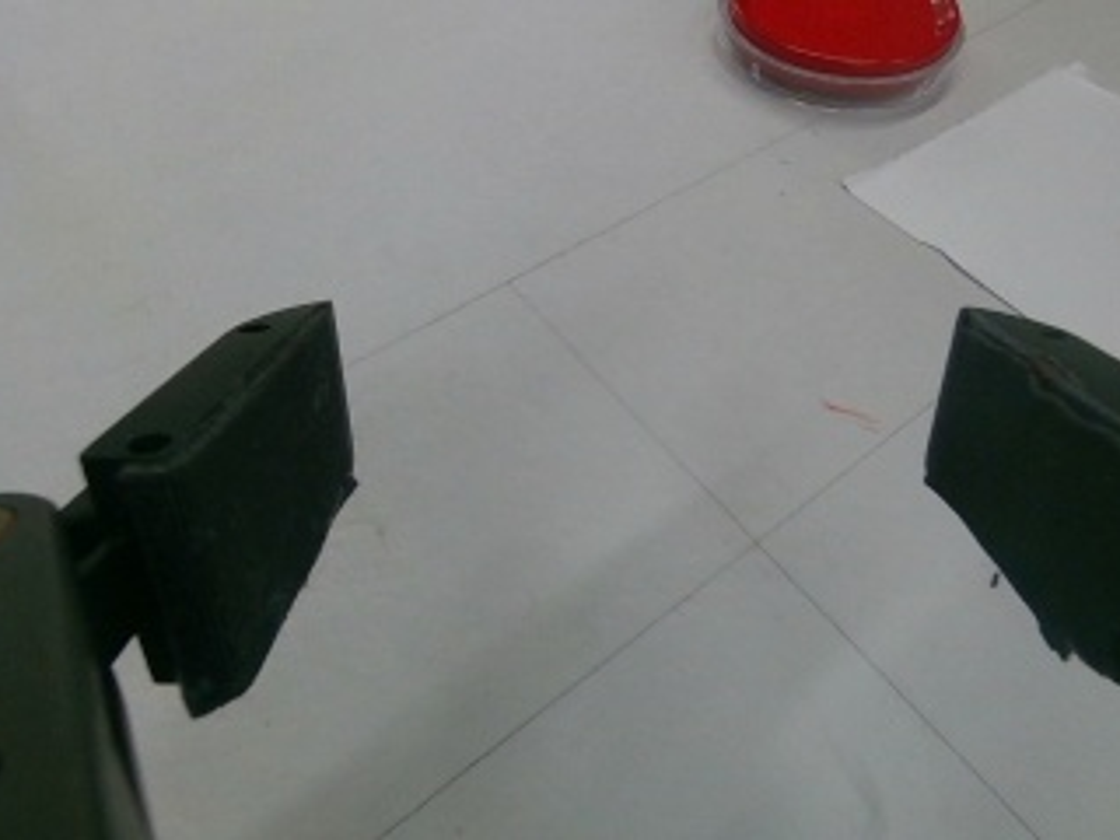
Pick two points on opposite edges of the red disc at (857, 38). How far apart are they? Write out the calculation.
Real span ≈ 6.8 cm
Opposite edges: (747, 38), (957, 38)
Span in pixels = 957 − 747 = 210 px
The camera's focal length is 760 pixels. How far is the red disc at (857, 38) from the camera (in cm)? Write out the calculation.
Depth = focal length × real span / span in pixels = 760 × 6.8 / 210 = 24.6 cm
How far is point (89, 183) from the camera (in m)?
0.215
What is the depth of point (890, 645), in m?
0.148
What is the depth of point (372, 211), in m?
0.212
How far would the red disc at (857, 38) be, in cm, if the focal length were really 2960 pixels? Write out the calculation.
Depth = focal length × real span / span in pixels = 2960 × 6.8 / 210 = 95.8 cm
